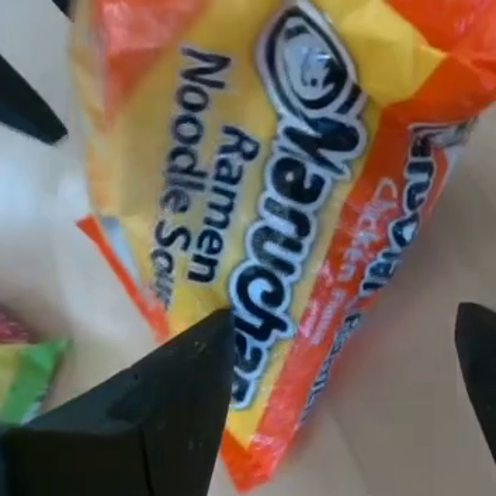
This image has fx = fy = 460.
| up/down move to align with the orange Maruchan packet at (x=370, y=97) (tool frame) | Up by 53 mm |
| the orange Maruchan packet at (x=370, y=97) range from camera | 77 mm |
